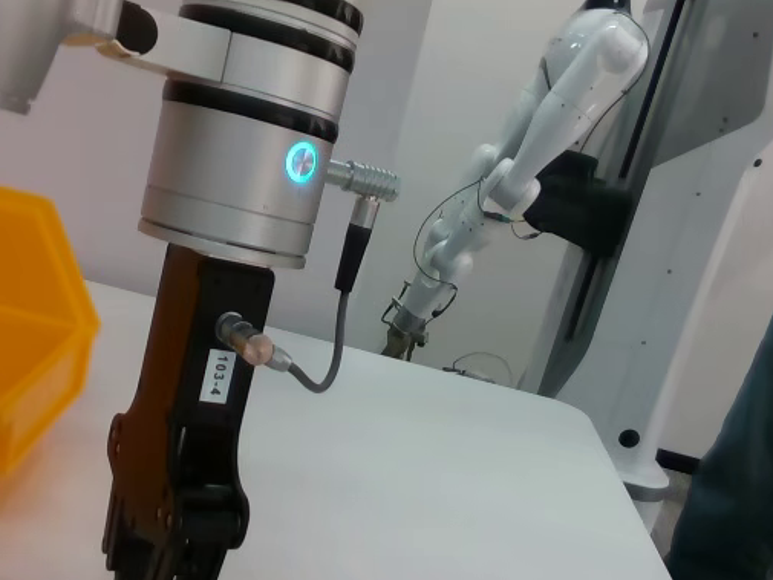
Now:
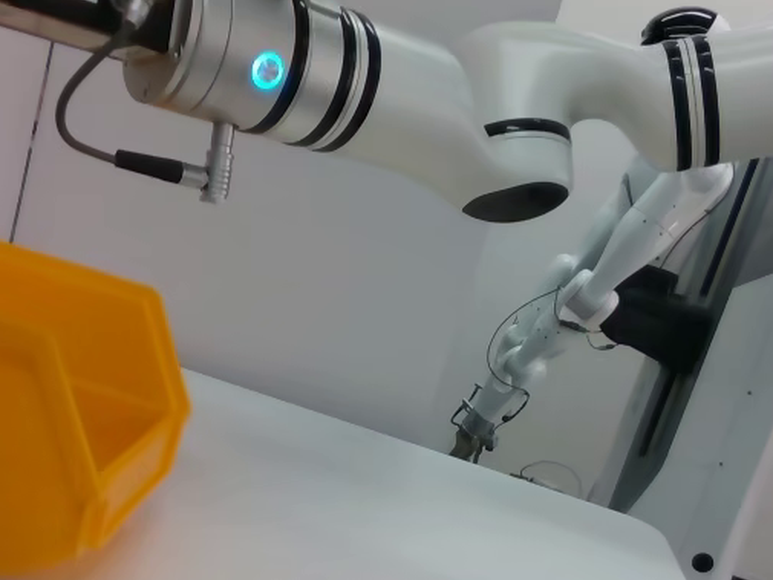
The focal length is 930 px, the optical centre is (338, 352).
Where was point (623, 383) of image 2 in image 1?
[548, 270]
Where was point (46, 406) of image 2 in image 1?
out of view
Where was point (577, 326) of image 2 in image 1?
[501, 217]
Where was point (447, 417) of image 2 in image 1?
[378, 316]
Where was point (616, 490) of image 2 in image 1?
[544, 376]
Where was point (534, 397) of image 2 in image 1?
[462, 290]
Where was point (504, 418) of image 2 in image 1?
[434, 313]
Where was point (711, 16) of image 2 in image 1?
out of view
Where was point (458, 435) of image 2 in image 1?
[389, 333]
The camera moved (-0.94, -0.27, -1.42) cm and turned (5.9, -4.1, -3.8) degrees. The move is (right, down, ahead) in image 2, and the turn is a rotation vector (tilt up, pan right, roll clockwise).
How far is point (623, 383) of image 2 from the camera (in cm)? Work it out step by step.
In image 1: (548, 270)
Lens distortion: small
Without the rotation = (548, 270) rotated by (-5.9, 4.1, 3.8) degrees = (620, 382)
Parallax in x = 620 - 623 = -3 px, too small to triangulate
Depth ~ 229.7 cm
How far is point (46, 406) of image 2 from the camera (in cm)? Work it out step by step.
In image 1: out of view, so can't triangulate
Depth ~ 37.7 cm
